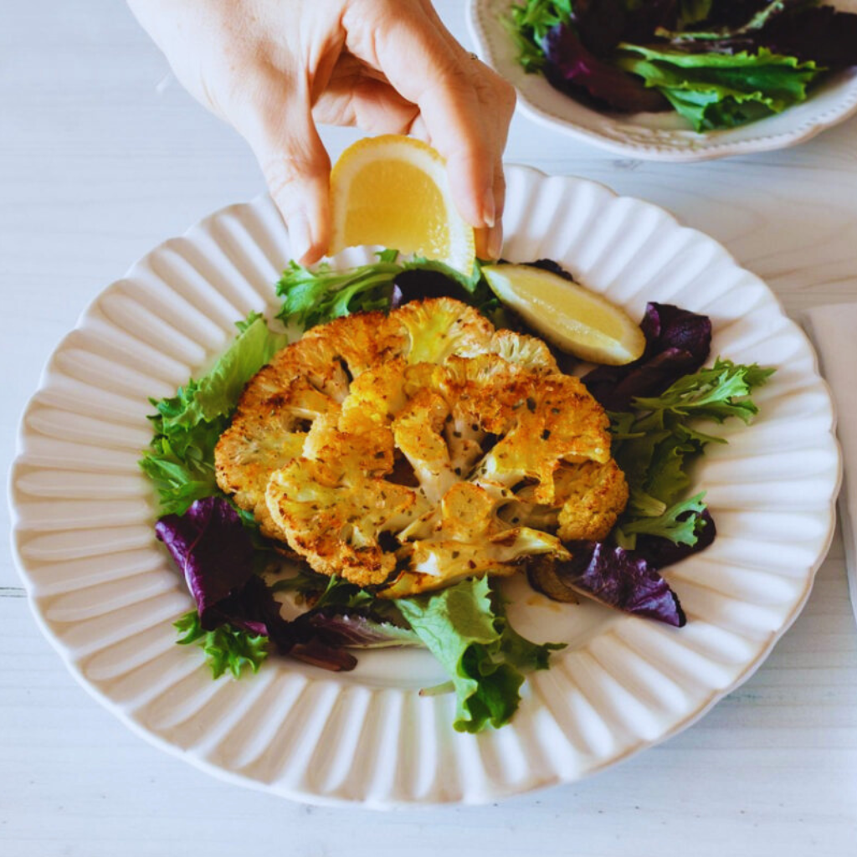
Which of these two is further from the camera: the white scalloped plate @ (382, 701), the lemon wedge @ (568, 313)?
the lemon wedge
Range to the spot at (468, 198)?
21.3 in
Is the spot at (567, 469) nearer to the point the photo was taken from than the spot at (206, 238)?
yep
